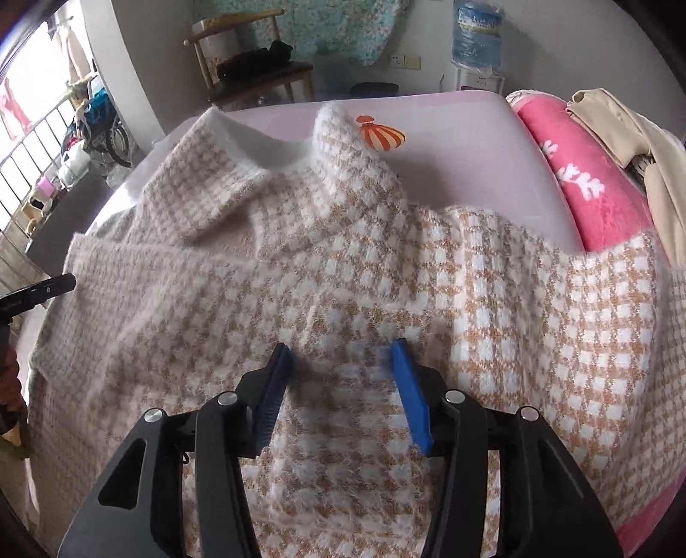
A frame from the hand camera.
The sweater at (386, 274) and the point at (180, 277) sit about 0.129 m from each other.
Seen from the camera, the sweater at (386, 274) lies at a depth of 0.142 m.
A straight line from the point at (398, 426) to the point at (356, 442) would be 0.019 m long.
